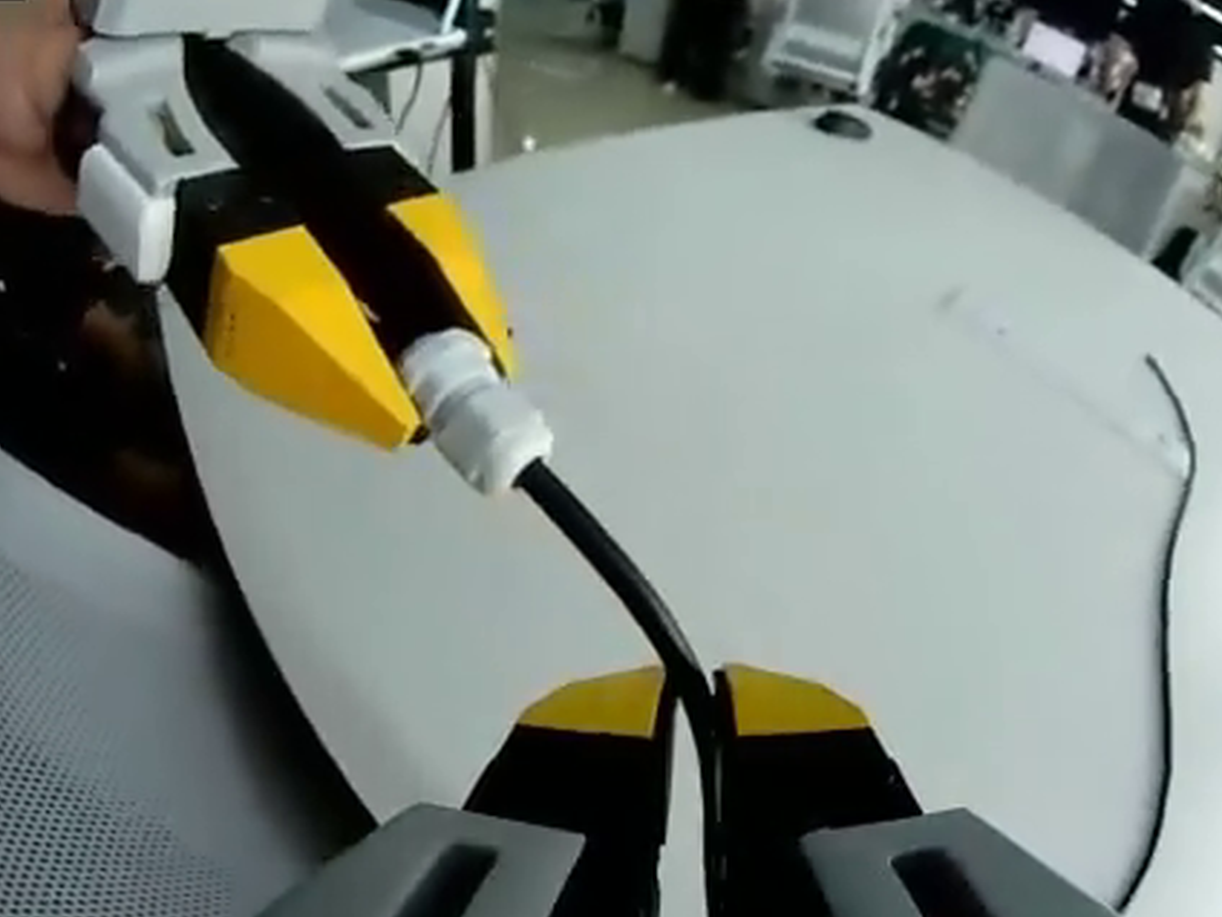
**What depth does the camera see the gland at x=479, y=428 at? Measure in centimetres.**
10.4 cm.

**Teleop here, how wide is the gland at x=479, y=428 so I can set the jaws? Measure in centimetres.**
About 1.8 cm.

